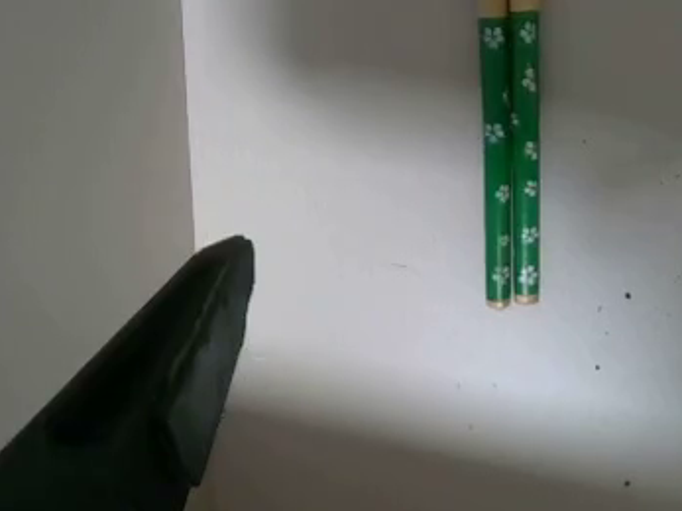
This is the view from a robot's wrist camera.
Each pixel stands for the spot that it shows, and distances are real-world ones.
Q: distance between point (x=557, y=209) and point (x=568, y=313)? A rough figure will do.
3 cm.

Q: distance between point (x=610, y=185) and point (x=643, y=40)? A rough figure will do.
4 cm.

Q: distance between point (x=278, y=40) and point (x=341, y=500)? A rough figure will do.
16 cm.

